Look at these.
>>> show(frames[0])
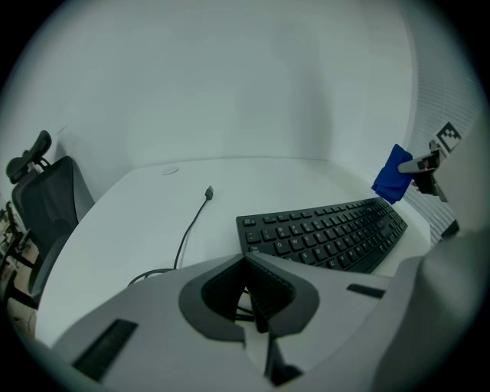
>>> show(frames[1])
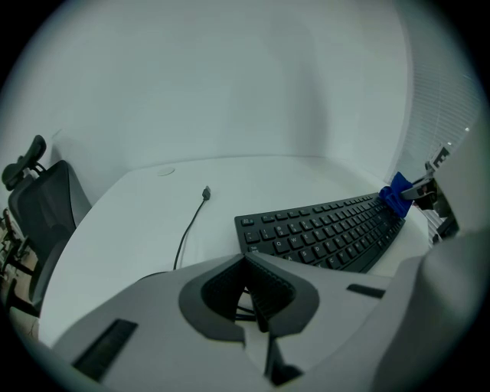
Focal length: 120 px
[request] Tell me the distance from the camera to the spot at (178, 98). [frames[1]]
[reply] 26.8 cm
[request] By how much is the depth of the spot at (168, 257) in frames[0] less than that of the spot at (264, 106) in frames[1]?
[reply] 23.4 cm
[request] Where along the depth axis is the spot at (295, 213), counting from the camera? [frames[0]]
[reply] 16.4 cm
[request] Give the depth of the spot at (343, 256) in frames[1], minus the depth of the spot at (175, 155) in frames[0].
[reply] -26.5 cm
